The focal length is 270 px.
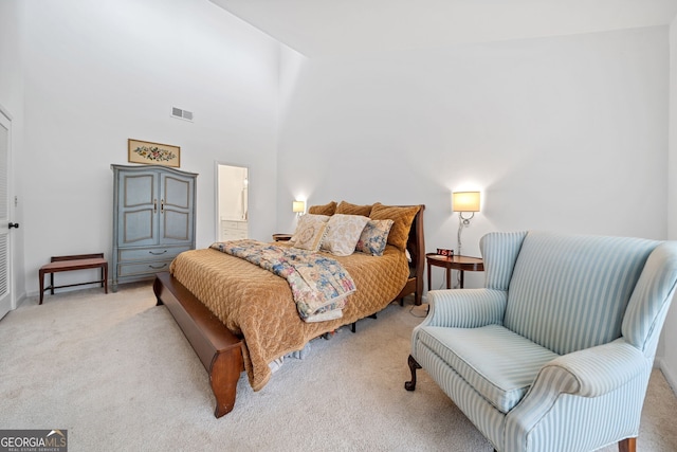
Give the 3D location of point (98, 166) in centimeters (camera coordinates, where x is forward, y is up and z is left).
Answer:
(353, 79, 318)

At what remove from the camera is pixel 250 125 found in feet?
16.6

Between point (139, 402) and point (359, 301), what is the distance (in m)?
1.51

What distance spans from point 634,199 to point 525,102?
1.19m

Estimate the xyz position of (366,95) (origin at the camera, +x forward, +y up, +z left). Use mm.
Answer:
(3727, 1823, -393)

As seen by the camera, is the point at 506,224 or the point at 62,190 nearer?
the point at 506,224

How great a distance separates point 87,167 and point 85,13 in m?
1.96

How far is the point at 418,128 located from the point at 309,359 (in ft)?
9.12

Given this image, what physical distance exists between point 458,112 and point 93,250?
192 inches

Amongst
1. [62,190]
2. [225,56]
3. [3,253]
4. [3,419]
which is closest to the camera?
[3,419]

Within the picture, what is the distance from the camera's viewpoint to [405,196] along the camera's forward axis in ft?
11.0

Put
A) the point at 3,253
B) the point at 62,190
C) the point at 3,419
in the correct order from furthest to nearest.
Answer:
the point at 62,190, the point at 3,253, the point at 3,419

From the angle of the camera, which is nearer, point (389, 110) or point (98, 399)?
point (98, 399)

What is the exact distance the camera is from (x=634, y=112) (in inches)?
82.1

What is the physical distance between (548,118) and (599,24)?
2.28 feet

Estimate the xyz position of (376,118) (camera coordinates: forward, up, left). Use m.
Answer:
(3.64, 1.48, -0.51)

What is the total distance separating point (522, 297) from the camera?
1.52 m

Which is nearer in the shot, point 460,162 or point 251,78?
point 460,162

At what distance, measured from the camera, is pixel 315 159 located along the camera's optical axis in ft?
15.0

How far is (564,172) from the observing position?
2350 millimetres

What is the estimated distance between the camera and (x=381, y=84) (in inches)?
140

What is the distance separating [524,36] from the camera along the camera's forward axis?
2.39 m

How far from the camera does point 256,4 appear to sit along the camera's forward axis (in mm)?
2059
